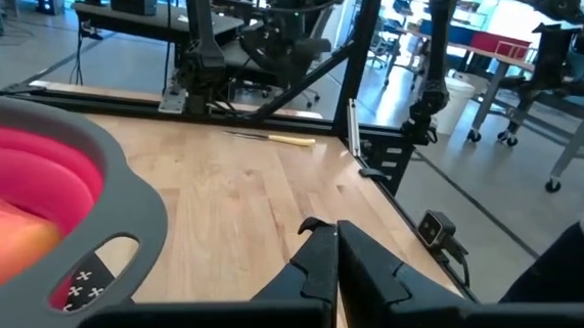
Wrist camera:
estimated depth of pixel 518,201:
107.5 inches
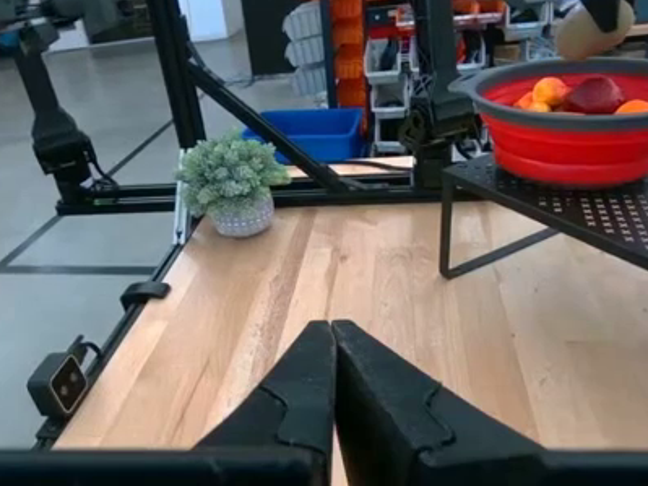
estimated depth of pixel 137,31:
226.8 inches
